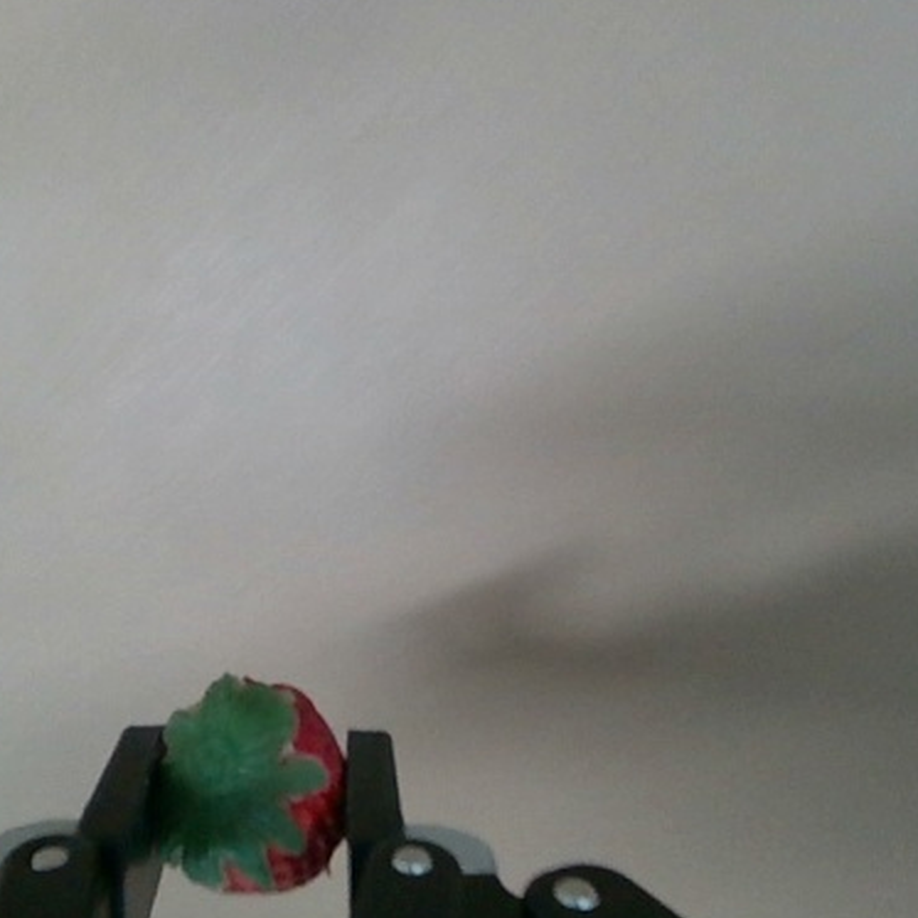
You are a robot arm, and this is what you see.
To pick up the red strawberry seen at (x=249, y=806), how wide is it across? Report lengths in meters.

approx. 0.028m

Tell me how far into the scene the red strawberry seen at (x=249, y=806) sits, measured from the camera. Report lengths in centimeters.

approx. 13.8cm

